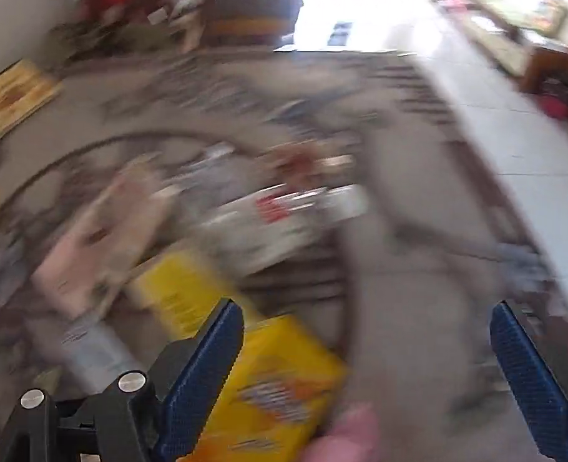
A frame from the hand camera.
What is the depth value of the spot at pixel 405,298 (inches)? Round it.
Roughly 13 in
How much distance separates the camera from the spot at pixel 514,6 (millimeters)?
Roughly 2363 mm
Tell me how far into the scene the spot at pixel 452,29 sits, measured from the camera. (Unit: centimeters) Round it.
Roughly 279 cm
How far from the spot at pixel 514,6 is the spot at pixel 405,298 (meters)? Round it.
Roughly 3.30 m
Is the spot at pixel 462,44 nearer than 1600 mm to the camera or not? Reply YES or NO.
NO
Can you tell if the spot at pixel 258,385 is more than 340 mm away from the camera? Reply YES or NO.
NO
